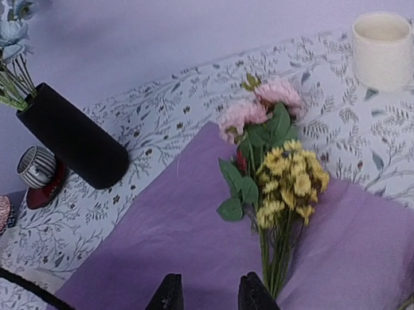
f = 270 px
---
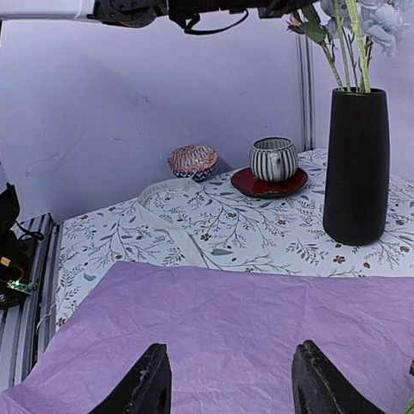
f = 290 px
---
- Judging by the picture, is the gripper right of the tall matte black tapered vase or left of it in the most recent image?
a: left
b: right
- a
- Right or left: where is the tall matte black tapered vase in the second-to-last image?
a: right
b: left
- b
